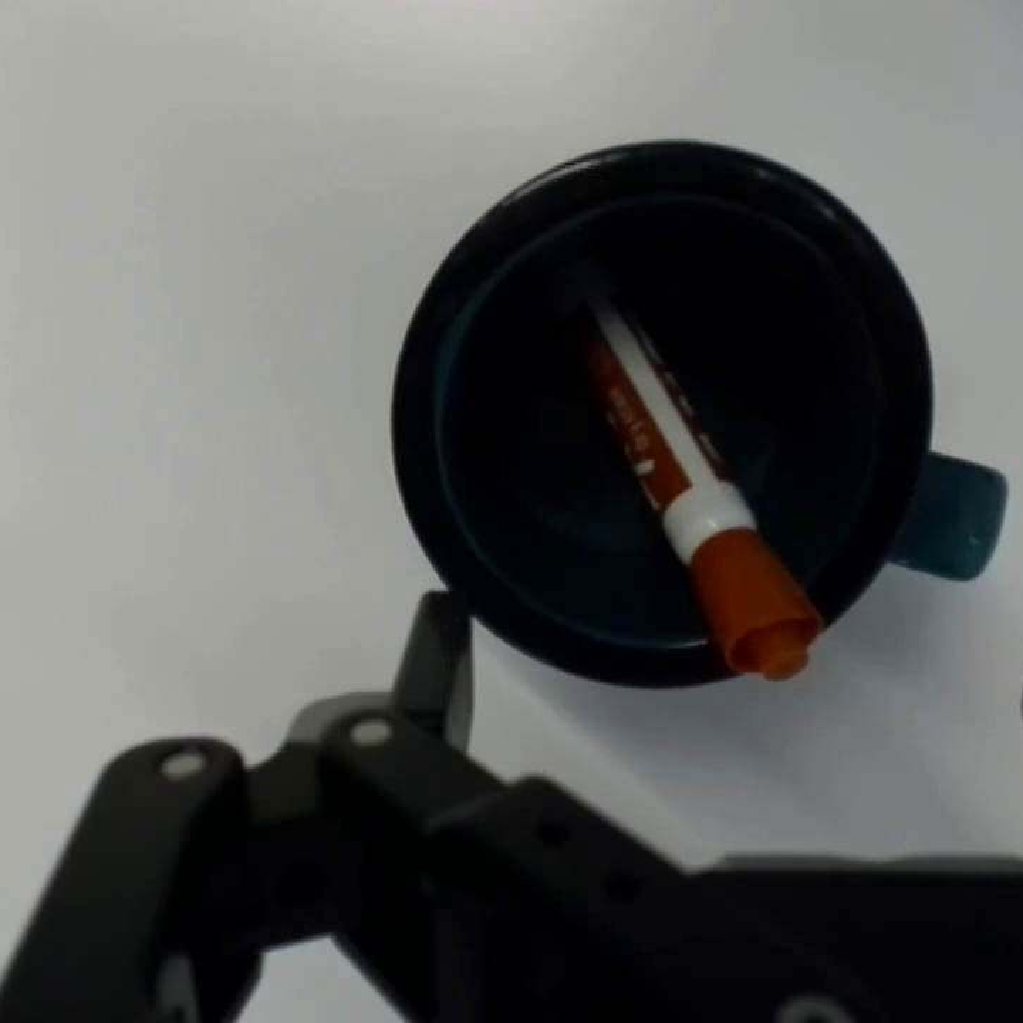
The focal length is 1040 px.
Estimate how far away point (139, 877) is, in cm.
9.2
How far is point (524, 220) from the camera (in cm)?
18.8
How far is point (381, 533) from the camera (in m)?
0.295
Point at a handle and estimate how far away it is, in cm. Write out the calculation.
Pixel: (962, 492)
Edges: (936, 575), (971, 462)
Size in the image = √((971 − 936)² + (575 − 462)²) = 118 px
Real size ≈ 2.4 cm
Depth = focal length × real size / size in the image = 1040 × 2.4 / 118 = 21.2 cm
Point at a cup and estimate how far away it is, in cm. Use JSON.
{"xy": [766, 296], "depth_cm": 23.6}
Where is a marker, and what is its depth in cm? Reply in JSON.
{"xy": [753, 601], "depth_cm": 18.4}
